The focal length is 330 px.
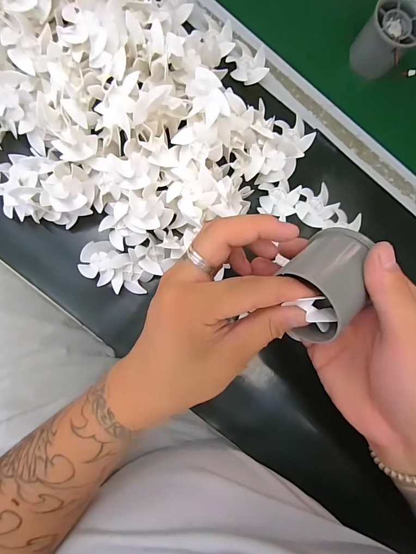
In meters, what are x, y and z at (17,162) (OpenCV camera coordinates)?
(-0.171, -0.103, 0.299)

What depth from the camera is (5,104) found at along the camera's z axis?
11.11 inches

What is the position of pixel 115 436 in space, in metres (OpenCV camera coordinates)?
(-0.061, 0.106, 0.220)

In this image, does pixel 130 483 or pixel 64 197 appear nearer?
pixel 64 197

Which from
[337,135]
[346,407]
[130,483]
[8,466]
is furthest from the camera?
[337,135]

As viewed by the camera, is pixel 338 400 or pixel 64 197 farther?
pixel 64 197

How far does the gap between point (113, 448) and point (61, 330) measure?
254 mm

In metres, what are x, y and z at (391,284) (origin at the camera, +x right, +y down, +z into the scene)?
(0.099, 0.004, 0.180)

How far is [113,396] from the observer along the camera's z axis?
221mm

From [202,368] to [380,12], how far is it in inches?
14.70

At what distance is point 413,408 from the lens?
18.3cm

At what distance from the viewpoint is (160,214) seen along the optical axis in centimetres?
29.4

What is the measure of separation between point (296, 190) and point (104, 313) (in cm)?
22.4

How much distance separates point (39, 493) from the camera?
234mm

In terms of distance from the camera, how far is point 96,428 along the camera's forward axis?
22.1cm

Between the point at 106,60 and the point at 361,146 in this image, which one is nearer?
the point at 106,60

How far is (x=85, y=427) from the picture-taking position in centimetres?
22.4

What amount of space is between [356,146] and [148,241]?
242 mm

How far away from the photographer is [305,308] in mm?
199

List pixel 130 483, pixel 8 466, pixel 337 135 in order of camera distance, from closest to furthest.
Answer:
pixel 8 466
pixel 130 483
pixel 337 135

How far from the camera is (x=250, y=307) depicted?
184mm

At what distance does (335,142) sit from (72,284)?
304mm

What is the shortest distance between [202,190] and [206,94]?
0.078 metres
